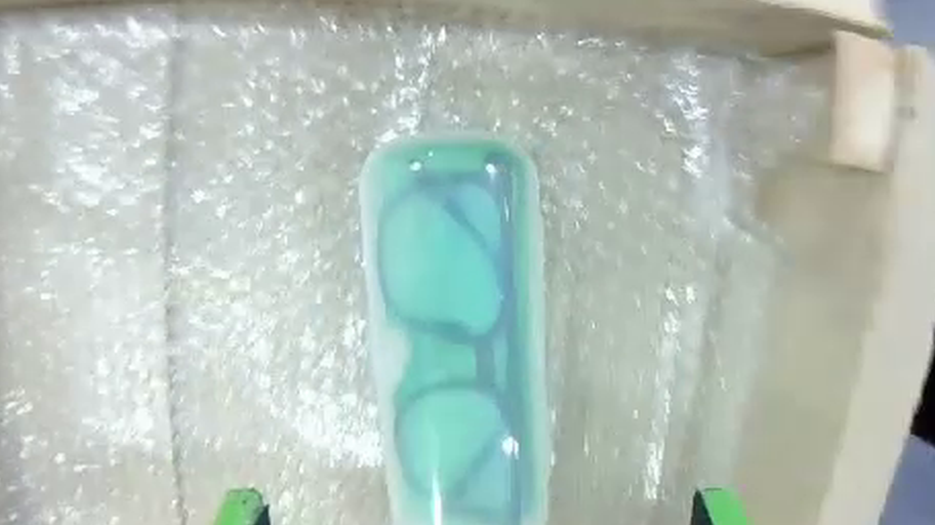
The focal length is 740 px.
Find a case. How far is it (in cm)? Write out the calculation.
Position in the image: (456, 341)
Edge pixels: (375, 356), (541, 345)
Apparent span = sqrt((541 - 375)^2 + (356 - 345)^2) = 166 px
Actual span ≈ 6.0 cm
Depth = focal length * actual span / apparent span = 740 * 6.0 / 166 = 26.7 cm
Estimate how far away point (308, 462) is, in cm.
29.2
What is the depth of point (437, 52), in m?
0.249
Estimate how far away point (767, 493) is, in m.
0.238
